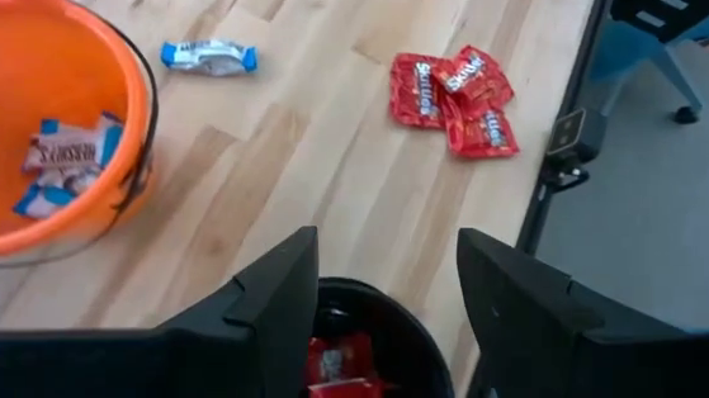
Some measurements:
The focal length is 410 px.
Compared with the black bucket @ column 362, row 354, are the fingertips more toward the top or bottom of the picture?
The fingertips are closer to the top edge than the black bucket @ column 362, row 354.

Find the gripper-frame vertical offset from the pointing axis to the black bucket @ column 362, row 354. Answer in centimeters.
Shift 18 centimeters down.

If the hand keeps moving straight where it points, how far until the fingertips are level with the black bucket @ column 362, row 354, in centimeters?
About 15 centimeters along the axis.

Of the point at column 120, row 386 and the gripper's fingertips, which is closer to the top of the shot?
The gripper's fingertips are closer to the top edge than the point at column 120, row 386.

